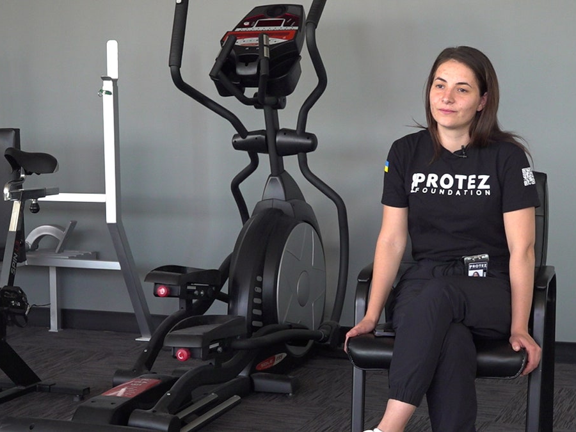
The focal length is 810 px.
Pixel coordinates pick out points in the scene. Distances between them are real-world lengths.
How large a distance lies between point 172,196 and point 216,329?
1.59 meters

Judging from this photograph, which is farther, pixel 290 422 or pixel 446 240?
pixel 290 422

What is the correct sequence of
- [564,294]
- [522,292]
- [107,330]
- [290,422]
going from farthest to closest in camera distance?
[107,330] > [564,294] > [290,422] > [522,292]

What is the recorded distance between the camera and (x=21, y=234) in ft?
10.3

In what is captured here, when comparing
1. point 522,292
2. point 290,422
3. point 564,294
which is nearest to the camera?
point 522,292

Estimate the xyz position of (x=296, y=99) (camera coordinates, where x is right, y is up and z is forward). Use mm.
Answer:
(43, 577, 4031)

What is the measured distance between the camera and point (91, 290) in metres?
4.42

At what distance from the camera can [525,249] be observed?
2.17 meters

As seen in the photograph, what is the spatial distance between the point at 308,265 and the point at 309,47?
0.93 m

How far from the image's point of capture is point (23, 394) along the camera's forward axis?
124 inches

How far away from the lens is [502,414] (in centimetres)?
293

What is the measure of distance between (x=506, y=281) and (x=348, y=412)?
1012 millimetres

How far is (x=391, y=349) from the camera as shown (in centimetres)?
205

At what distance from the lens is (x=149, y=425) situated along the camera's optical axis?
2423 millimetres

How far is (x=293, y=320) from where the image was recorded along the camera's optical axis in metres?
3.36

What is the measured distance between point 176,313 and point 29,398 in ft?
2.16

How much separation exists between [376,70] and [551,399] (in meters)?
1.99

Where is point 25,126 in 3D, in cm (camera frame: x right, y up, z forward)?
(-144, 49, 446)

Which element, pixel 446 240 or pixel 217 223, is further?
pixel 217 223

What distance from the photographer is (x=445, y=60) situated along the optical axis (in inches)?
89.1

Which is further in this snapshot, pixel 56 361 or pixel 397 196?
pixel 56 361

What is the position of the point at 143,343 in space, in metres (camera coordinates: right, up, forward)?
(-0.72, -0.64, 4.06)

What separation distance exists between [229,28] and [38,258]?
1520mm
